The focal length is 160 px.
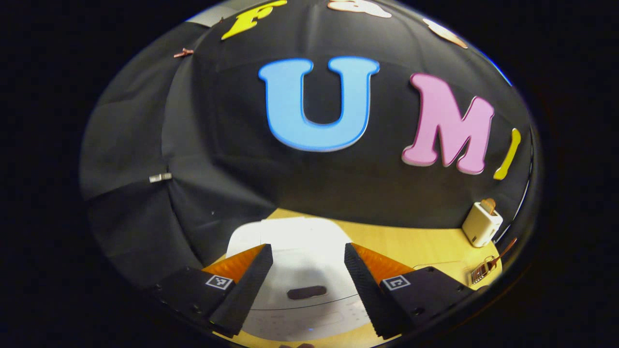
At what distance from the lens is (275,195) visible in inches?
23.92

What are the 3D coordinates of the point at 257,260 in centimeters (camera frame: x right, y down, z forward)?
(-4.3, 7.9, 10.8)

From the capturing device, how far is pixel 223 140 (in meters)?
0.512

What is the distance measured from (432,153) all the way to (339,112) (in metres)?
0.301

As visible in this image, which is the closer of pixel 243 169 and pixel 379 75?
pixel 379 75

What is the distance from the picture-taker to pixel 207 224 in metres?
0.591

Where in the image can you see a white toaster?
[481, 224]

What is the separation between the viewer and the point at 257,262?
105mm

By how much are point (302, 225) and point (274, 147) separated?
0.284 metres

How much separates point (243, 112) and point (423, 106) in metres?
0.539

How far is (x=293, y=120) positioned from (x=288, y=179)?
0.233m

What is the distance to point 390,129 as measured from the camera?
35.2 cm

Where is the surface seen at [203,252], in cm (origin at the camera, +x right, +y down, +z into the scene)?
(-52.1, 41.8, 55.4)

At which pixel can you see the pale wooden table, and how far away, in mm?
[411, 244], 438 mm

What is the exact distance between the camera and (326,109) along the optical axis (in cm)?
37.3

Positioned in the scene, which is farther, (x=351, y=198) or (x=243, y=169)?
(x=243, y=169)

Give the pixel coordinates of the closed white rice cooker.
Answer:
(300, 261)

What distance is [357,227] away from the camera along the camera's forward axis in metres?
0.565

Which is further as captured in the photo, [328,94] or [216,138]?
[216,138]

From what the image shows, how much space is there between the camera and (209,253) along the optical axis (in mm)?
574
